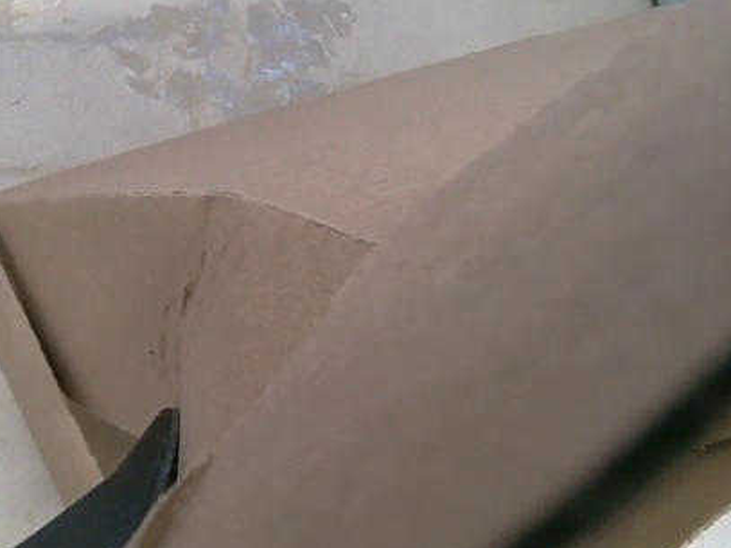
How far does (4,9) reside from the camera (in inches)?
11.41

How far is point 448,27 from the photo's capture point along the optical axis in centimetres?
41.4

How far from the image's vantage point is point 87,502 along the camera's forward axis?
0.092 m

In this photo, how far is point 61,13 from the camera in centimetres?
30.2

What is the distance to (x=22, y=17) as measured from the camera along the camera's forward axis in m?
0.293

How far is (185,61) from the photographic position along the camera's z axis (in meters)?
0.325

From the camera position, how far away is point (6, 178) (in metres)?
0.269

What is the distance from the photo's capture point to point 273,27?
0.356 metres
